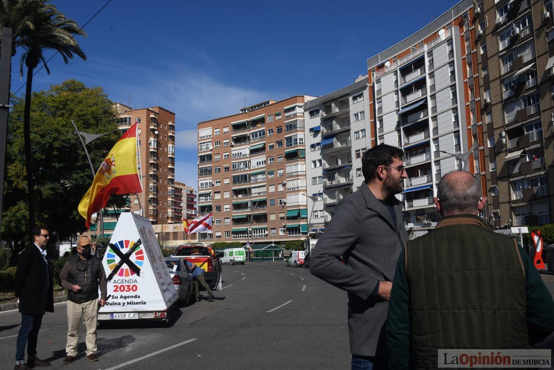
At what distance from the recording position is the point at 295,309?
13.9 metres

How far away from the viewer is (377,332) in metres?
2.87

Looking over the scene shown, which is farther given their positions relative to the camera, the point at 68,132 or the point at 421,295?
the point at 68,132

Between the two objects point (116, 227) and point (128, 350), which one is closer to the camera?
point (128, 350)

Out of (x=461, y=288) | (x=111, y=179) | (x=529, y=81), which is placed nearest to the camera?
(x=461, y=288)

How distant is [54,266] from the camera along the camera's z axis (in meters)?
24.5

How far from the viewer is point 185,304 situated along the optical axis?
1527cm

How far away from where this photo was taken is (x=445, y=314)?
92.0 inches

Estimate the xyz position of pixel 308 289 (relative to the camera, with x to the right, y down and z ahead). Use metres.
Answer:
(1.34, 4.46, 21.33)

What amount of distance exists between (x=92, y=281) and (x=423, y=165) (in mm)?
53470

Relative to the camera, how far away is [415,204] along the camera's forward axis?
5684 cm

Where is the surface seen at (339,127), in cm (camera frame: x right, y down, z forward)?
(941, -852, 7456)

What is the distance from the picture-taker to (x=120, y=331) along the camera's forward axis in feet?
35.4

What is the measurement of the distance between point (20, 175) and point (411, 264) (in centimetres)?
3516

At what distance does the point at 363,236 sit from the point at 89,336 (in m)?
5.98

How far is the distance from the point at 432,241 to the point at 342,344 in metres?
6.37

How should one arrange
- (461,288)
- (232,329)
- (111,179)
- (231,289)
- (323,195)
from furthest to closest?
(323,195) > (231,289) > (111,179) > (232,329) > (461,288)

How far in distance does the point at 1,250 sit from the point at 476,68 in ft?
150

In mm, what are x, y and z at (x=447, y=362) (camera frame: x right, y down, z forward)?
(785, 819, 2302)

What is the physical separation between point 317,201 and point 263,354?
233ft

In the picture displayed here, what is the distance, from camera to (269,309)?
1403cm

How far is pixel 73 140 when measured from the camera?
31904 millimetres

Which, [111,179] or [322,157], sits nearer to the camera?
[111,179]
